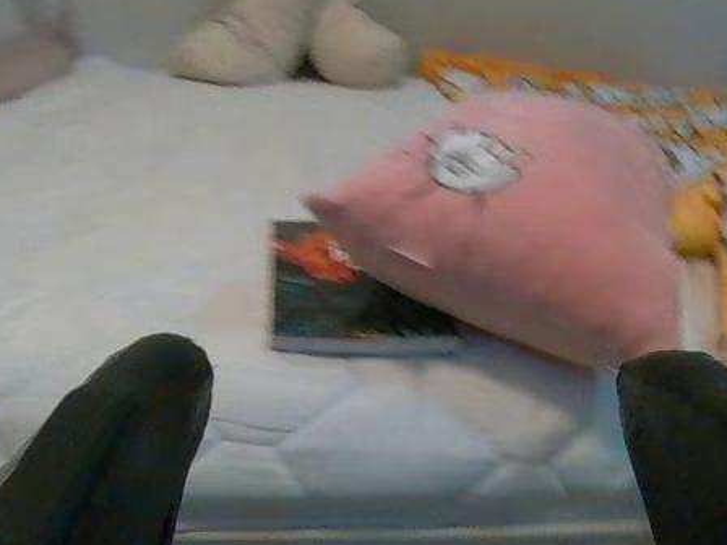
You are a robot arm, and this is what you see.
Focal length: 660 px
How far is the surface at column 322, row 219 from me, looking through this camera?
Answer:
0.462m
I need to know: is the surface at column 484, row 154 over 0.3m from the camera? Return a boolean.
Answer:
True
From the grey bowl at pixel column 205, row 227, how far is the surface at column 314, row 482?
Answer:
Not in view
